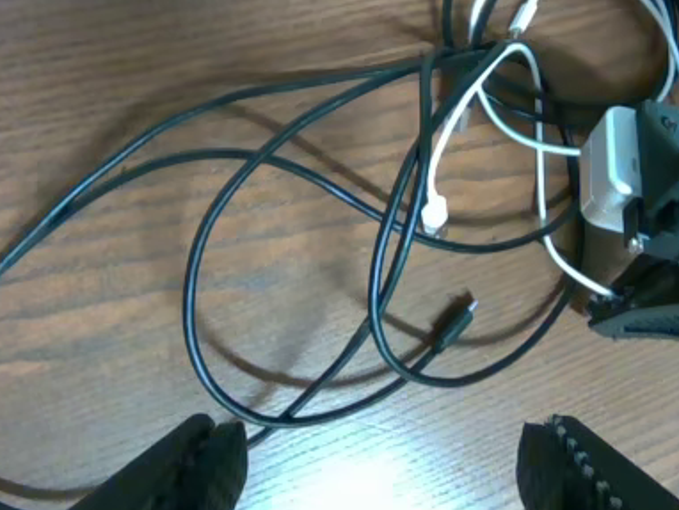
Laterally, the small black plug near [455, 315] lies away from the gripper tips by 3.7 cm right.
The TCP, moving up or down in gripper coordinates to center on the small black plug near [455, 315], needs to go 8.9 cm down.
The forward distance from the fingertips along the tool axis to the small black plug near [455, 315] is 17.8 cm.
